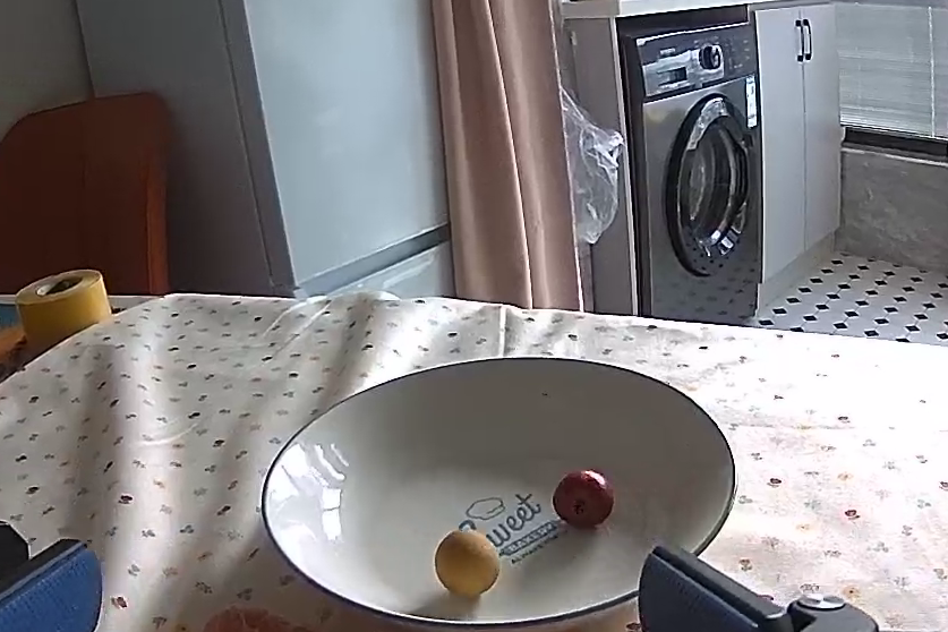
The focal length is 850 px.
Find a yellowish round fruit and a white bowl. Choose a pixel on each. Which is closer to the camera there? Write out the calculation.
Yellowish round fruit: pixel (463, 557), depth ≈ 32.3 cm
White bowl: pixel (469, 445), depth ≈ 43.0 cm
Depths: 32.3 < 43.0
Answer: yellowish round fruit
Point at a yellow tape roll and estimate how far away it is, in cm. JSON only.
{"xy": [60, 307], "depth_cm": 67.0}
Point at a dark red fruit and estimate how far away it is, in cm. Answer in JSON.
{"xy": [582, 496], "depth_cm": 35.9}
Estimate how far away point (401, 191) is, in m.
1.315
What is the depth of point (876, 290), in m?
2.216
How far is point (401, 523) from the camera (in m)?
0.386
